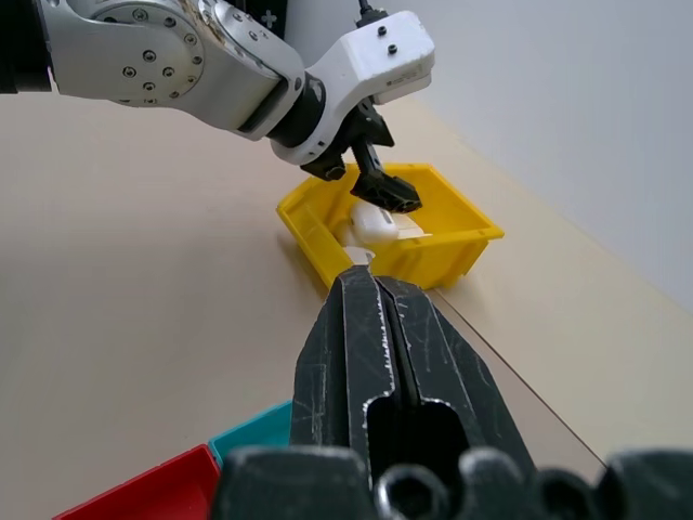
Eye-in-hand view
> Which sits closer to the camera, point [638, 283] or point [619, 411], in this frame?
point [619, 411]
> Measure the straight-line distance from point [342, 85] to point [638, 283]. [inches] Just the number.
21.8
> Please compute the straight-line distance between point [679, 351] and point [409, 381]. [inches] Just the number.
23.4
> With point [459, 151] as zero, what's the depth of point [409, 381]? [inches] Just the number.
-27.7
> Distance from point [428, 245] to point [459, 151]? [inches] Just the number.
18.8
